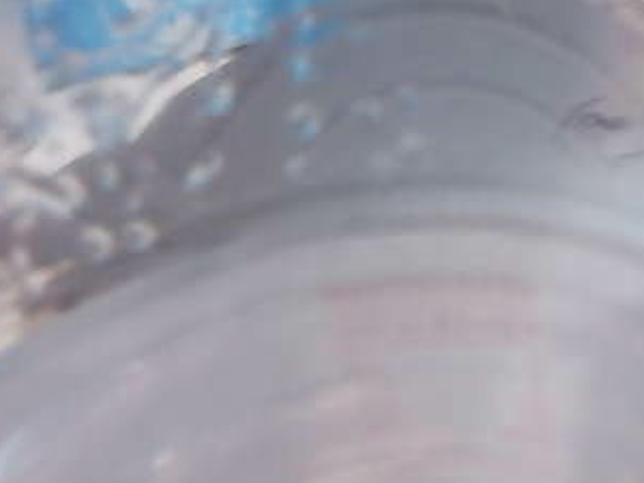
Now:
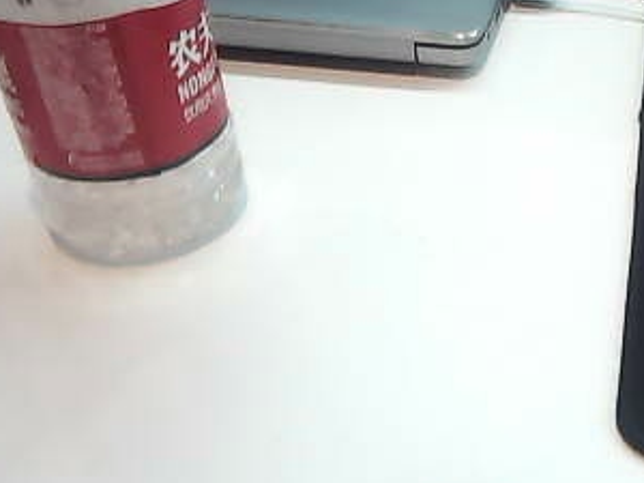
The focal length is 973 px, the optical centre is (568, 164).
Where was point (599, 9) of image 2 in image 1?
out of view
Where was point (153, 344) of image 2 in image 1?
out of view
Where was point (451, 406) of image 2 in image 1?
out of view
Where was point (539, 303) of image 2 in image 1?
out of view
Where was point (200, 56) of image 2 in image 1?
out of view
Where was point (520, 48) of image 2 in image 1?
out of view
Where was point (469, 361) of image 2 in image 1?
out of view
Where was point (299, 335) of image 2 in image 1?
out of view
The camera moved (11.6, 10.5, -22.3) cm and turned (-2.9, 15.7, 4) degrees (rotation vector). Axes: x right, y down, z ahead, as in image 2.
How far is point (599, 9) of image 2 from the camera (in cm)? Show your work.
Match in image 1: out of view, so can't triangulate
Estimated depth ≈ 48.1 cm
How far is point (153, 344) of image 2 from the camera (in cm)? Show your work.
Match in image 1: out of view, so can't triangulate
Estimated depth ≈ 28.9 cm
